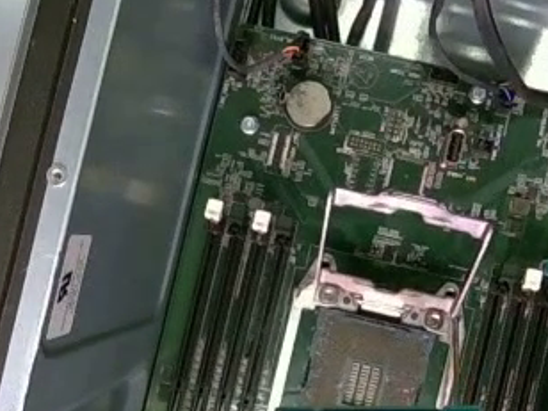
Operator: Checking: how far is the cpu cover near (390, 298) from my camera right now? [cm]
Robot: 29.4
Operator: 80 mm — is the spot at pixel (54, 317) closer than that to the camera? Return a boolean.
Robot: false
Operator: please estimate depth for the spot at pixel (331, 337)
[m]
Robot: 0.302
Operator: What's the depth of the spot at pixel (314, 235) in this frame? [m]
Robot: 0.308
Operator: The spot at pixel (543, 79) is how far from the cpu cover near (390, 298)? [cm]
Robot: 12.3
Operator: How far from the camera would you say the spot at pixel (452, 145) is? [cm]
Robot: 29.1
